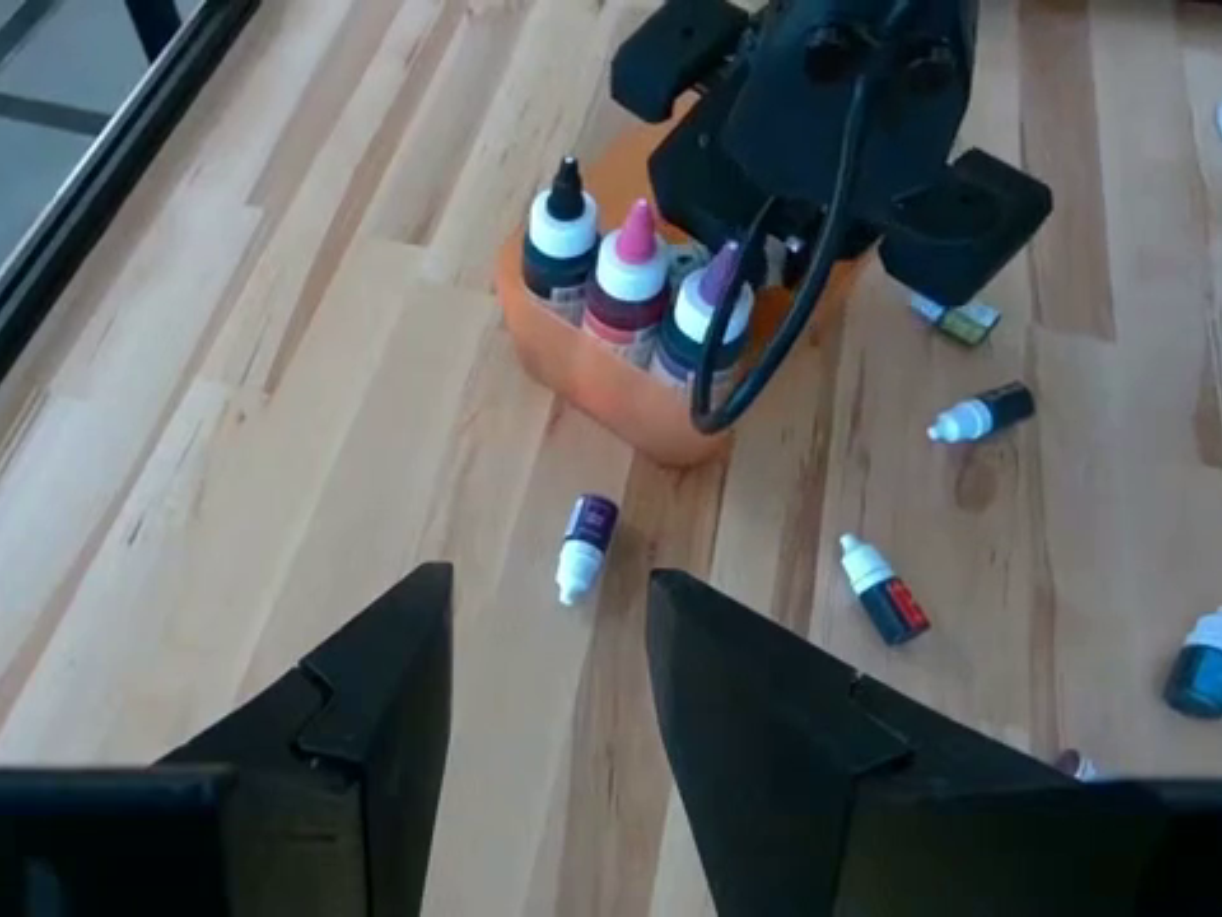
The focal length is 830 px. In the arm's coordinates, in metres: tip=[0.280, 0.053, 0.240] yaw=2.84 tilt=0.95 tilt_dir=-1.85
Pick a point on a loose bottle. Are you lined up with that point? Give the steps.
Loose bottle: pixel (579, 546)
Where the gripper would land, going straight down: (539, 881)
Offset right in the image ≈ 0.020 m
Offset up in the image ≈ 0.125 m
Image right, in the arm's axes = (cos(yaw), sin(yaw)) = (cos(2.84), sin(2.84)) = (-0.955, 0.297)
Image up, in the arm's axes = (-sin(yaw), cos(yaw)) = (-0.297, -0.955)
Move = offset right × image right + offset up × image up = 0.020 × (-0.955, 0.297) + 0.125 × (-0.297, -0.955) = (-0.056, -0.113) m
Target = tip + move = (0.280, 0.053) + (-0.056, -0.113) = (0.224, -0.060) m
Distance to move = √((-0.056)² + (-0.113)²) = 0.126 m
Lined up (within 0.02 m)? 0.126 ≥ 0.02, so no
